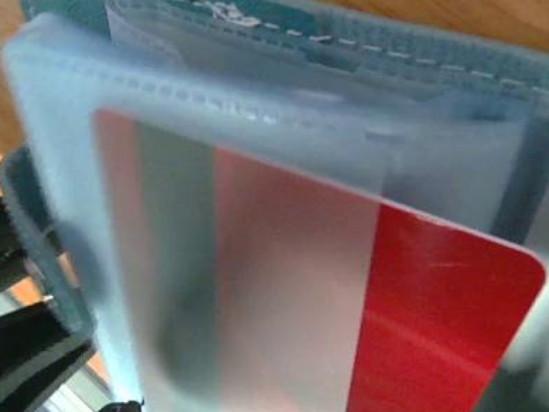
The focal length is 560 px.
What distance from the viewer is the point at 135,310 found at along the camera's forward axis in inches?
3.65

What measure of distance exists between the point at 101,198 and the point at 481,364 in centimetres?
5.5

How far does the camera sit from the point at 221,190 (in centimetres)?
6.7

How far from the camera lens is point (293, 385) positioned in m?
0.085

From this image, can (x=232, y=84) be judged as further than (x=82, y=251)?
No

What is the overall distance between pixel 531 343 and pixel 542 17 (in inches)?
1.64

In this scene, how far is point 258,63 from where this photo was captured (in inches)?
2.79

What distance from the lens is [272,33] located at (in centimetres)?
7.0

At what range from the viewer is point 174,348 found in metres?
0.094

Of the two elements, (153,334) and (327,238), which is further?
(153,334)

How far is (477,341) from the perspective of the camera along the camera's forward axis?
0.064 m

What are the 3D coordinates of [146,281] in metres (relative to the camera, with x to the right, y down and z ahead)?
(-0.020, 0.012, 0.086)

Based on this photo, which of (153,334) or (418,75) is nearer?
(418,75)

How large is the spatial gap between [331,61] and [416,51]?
0.034 feet

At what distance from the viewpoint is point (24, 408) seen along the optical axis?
11.8 centimetres

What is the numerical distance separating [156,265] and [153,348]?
0.023 m

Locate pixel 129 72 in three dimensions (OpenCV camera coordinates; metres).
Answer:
(-0.017, -0.015, 0.064)

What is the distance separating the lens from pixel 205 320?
85 mm

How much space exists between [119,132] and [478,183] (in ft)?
0.139

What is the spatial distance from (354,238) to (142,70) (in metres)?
0.031

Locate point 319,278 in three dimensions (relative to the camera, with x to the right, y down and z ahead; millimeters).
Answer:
(6, 9, 69)
